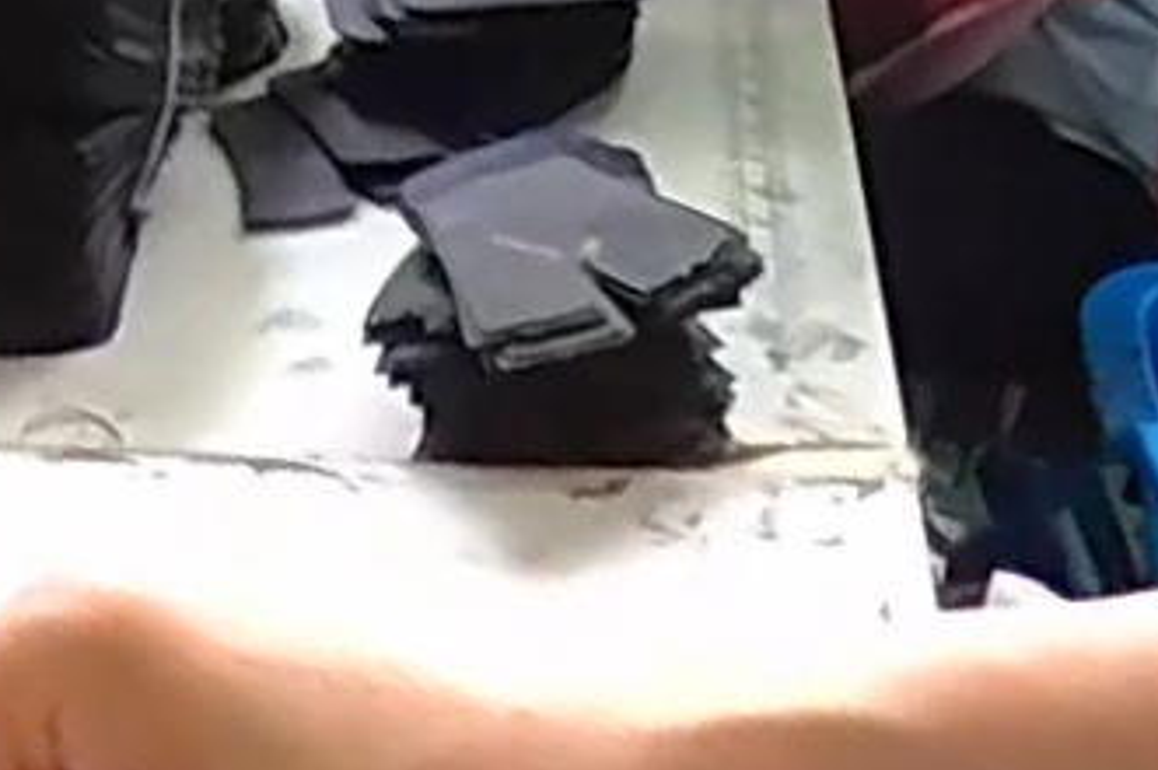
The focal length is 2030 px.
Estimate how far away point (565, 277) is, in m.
0.611
